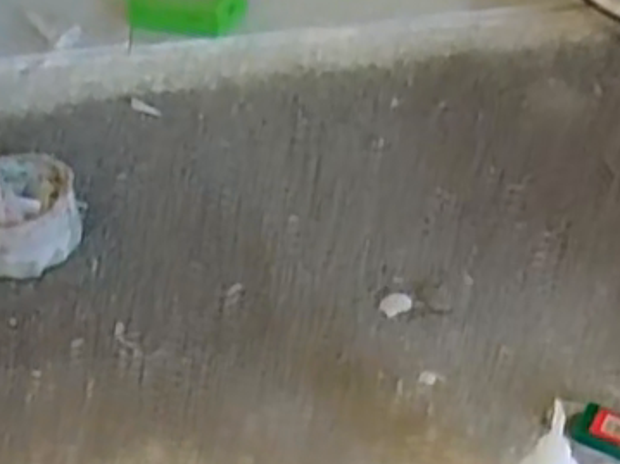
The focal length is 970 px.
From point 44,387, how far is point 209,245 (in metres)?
0.156

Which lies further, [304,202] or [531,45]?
[531,45]

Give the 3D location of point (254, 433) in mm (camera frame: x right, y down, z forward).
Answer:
(-31, 114, 542)

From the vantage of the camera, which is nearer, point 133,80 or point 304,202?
point 304,202

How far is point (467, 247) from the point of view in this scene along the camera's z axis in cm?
66.1

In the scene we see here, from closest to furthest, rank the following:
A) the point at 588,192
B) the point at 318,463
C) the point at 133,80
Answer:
the point at 318,463
the point at 588,192
the point at 133,80

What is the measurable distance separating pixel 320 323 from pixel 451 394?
9.6 centimetres

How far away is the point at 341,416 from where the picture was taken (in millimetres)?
552

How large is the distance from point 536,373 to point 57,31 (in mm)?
540

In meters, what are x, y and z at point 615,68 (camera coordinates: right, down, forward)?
(0.245, -0.131, 0.821)

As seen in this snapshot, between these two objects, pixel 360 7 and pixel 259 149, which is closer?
pixel 259 149

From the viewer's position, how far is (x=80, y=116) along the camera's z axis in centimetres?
79.4

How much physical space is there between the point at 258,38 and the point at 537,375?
0.433 metres

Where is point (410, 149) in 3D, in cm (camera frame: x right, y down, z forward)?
(7.5, -6.2, 75.0)

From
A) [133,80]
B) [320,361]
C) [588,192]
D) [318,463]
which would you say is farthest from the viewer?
[133,80]

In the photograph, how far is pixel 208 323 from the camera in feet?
2.016

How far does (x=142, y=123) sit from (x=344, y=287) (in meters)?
0.250

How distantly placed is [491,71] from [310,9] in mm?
190

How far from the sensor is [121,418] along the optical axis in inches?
21.76

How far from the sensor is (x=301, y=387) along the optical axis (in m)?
0.570

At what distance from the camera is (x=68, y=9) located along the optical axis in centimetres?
90.4

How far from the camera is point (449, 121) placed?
774 millimetres

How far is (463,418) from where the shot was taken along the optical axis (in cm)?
54.8
